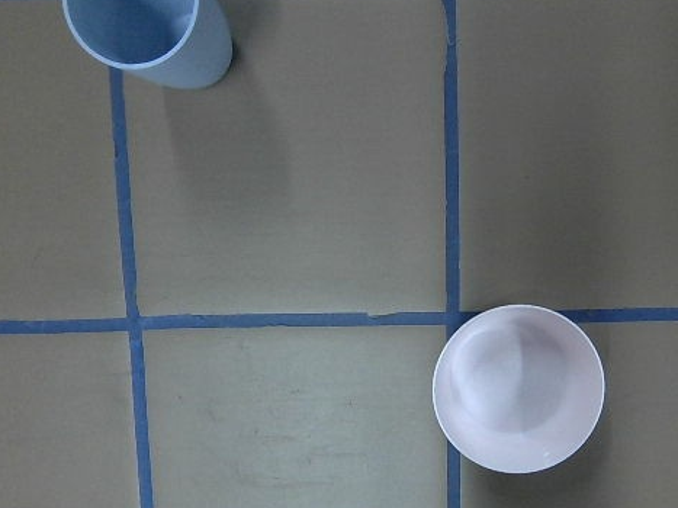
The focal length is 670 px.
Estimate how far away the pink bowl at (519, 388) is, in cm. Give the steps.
Actual size ≈ 12.0 cm
Edge pixels: (442, 427), (595, 351)
Size in the image = √((595 - 442)² + (427 - 351)²) = 171 px
Distance = focal length × actual size / size in the image = 670 × 12.0 / 171 = 47.0 cm
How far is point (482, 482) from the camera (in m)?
0.520
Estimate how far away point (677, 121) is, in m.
0.483
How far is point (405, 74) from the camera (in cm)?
48.0
